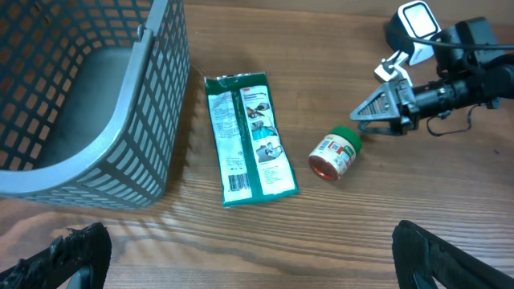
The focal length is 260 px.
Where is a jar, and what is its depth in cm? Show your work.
Position in the image: (334, 153)
Endpoints: (318, 174), (353, 132)
Span in the image = sqrt((353 - 318)^2 + (174 - 132)^2) = 55 px
Actual span: about 10.1 cm
Distance from the camera = focal length * actual span / span in the image = 260 * 10.1 / 55 = 47.7 cm
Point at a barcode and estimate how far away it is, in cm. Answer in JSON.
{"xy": [238, 180], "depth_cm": 47.2}
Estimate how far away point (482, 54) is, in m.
0.36
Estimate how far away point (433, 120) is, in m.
0.56
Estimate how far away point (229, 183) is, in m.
0.47
